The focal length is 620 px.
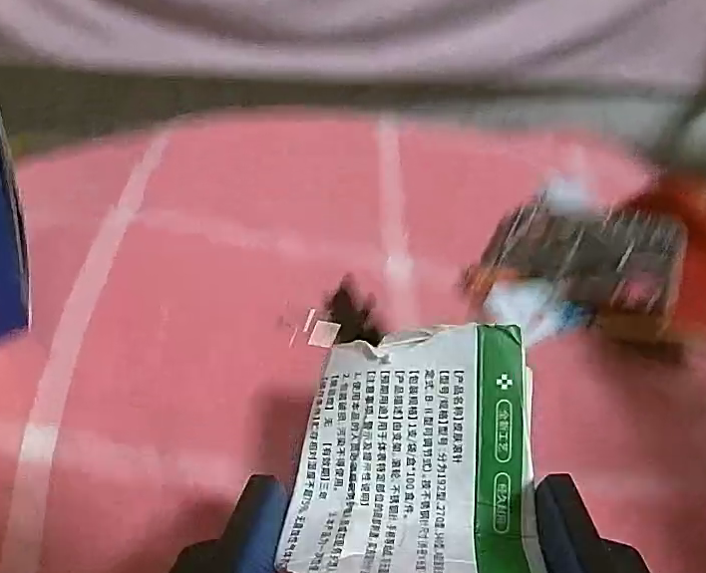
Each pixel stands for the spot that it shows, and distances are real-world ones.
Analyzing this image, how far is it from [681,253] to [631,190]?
96mm

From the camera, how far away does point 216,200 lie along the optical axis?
0.784ft

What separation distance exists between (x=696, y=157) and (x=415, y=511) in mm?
1331

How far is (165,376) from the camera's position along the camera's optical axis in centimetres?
16.9

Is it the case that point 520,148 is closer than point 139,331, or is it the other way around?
point 139,331

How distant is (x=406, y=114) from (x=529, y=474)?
1077mm

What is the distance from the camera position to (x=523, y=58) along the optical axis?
1.002 m

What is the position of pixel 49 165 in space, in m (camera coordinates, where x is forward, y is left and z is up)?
(0.246, 0.136, 0.055)

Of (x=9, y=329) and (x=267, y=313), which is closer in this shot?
(x=9, y=329)

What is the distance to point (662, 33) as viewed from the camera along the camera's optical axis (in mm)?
966

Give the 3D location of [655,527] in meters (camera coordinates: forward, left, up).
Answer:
(0.151, -0.086, -0.069)

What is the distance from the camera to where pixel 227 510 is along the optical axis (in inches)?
5.54

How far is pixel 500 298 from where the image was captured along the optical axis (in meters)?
0.230

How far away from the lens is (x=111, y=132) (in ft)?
3.602

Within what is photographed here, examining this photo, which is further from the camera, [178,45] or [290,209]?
[178,45]

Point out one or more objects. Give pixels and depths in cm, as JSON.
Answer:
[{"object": "crumpled white-and-green paper packet", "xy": [427, 484], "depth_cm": 11.6}, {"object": "pink checked tablecloth", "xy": [103, 420], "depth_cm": 15.3}]

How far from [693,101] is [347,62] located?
70.7cm

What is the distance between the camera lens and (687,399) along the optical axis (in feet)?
0.652
